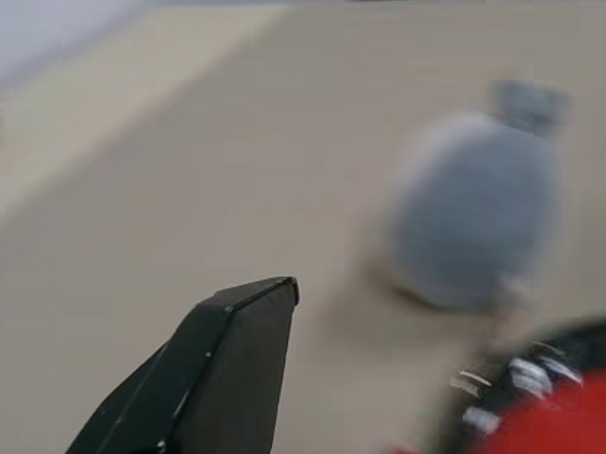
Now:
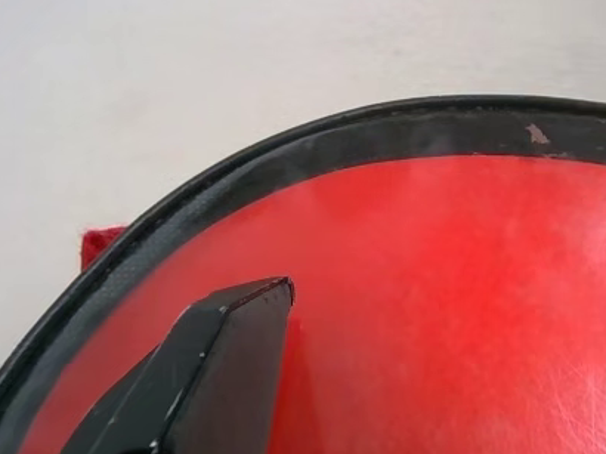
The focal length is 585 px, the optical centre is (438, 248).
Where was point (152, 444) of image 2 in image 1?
on the gripper
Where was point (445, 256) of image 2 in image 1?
out of view
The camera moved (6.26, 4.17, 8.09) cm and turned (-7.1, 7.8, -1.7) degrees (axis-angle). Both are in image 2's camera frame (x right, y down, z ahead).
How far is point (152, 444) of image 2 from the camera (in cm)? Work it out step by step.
Match in image 1: it moves with the camera, so can't triangulate
Depth by eye ≈ 5.7 cm
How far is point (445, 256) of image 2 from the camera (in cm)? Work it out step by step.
Match in image 1: out of view, so can't triangulate
Depth by eye ≈ 11.9 cm
